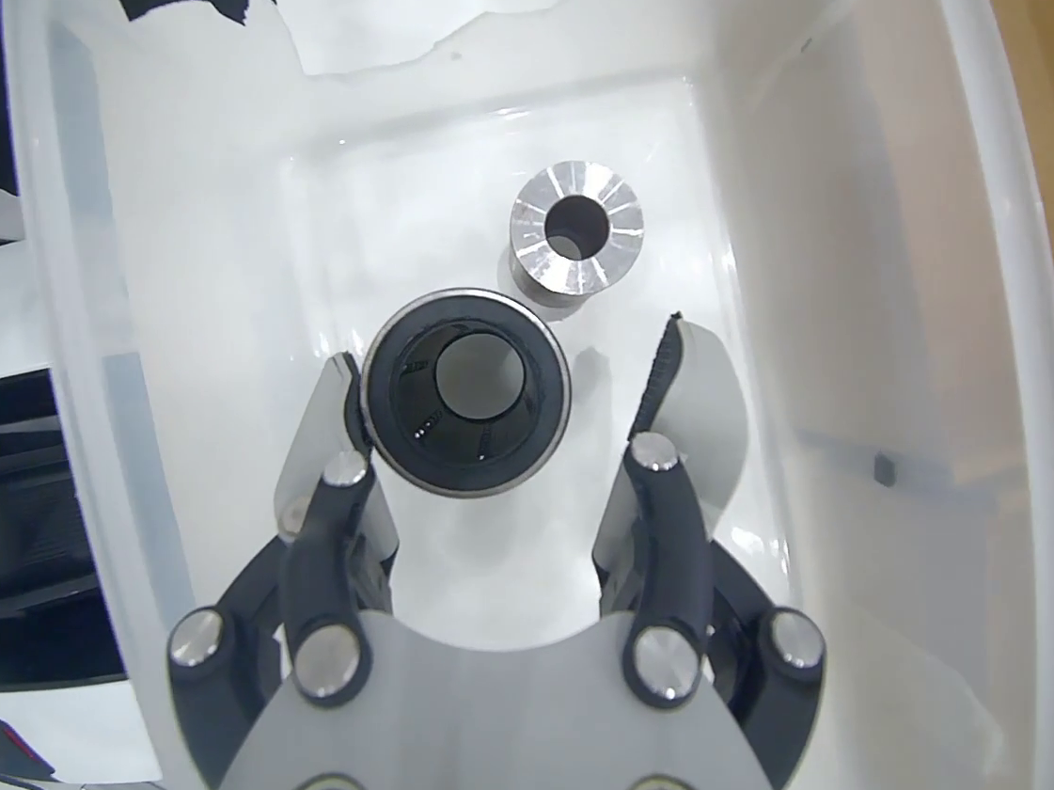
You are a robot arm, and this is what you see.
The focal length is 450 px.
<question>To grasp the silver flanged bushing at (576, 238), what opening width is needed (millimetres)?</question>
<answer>38 millimetres</answer>
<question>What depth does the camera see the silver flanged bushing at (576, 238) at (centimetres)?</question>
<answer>13.2 centimetres</answer>
